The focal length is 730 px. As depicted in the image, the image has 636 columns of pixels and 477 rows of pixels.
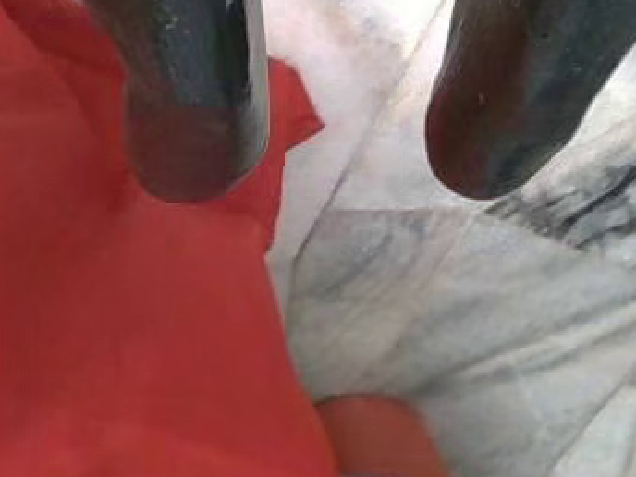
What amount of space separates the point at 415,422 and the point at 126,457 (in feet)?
1.97

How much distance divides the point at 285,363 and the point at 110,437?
12.9cm

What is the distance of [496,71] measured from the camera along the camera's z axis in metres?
0.07

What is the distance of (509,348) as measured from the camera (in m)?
0.84

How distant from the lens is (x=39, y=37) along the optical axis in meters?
0.54

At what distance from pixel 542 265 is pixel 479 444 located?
26.5 cm

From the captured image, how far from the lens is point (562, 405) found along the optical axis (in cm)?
89.9

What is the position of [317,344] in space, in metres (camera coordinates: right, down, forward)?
(-0.002, 0.116, 0.822)

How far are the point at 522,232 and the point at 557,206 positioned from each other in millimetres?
43

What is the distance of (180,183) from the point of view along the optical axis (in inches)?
3.68

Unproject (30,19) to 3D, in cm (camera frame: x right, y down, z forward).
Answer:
(-22.3, -16.9, 54.3)

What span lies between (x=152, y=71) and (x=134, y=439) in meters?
0.26

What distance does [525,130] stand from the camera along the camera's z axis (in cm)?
8.1

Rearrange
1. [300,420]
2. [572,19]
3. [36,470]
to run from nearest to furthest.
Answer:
[572,19]
[36,470]
[300,420]

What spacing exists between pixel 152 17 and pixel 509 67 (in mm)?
35

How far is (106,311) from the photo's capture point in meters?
0.34

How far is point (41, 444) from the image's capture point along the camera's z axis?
27.2 centimetres

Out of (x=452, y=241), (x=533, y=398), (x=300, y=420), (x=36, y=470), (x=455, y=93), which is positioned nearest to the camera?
(x=455, y=93)

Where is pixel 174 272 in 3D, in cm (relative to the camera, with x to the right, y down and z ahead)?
(-7.6, 1.8, 38.6)

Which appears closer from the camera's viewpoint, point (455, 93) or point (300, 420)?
point (455, 93)

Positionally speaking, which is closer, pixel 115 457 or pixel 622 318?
pixel 115 457

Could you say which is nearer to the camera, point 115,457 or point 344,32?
point 115,457

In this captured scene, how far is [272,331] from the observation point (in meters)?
0.41
